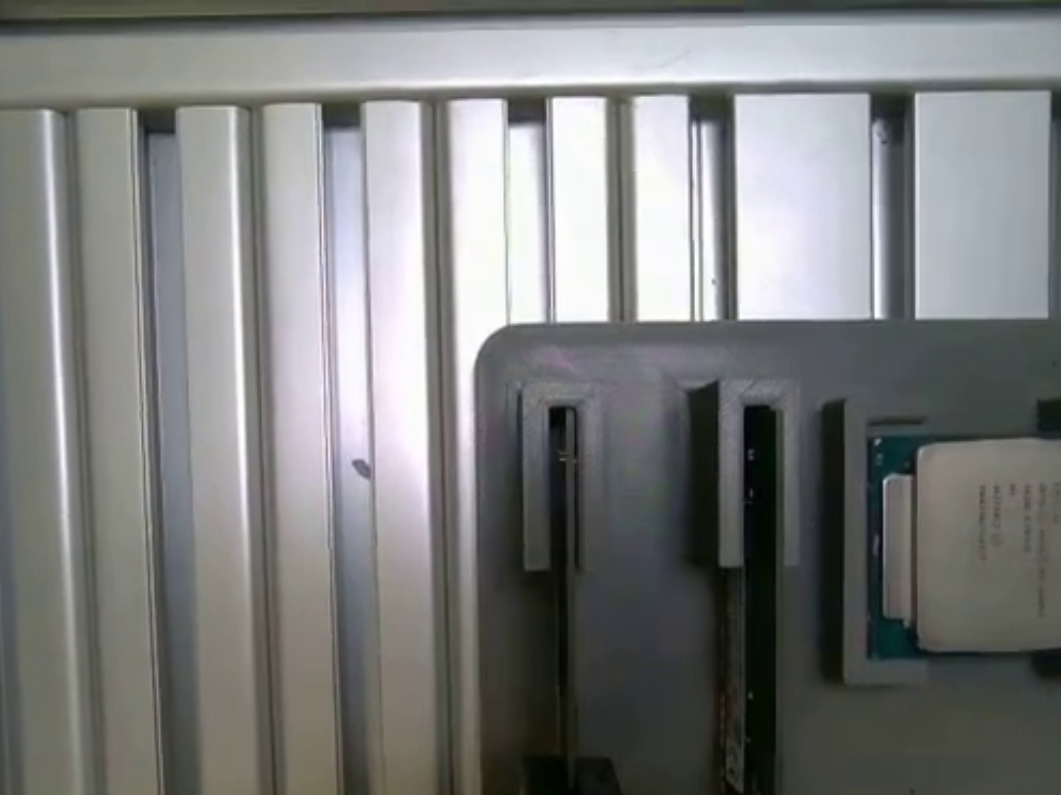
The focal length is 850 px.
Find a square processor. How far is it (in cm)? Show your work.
Position in the image: (999, 536)
Opposite edges: (999, 437), (1002, 651)
Size in pixels = √((1002 − 999)² + (651 − 437)²) = 214 px
Actual size ≈ 4.2 cm
Depth = focal length × actual size / size in pixels = 850 × 4.2 / 214 = 16.7 cm
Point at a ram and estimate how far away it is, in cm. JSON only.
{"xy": [746, 667], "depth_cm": 16.0}
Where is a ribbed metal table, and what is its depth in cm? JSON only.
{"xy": [142, 536], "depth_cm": 18.8}
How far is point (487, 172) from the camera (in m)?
0.18
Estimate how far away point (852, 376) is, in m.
0.17
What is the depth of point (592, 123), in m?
0.18
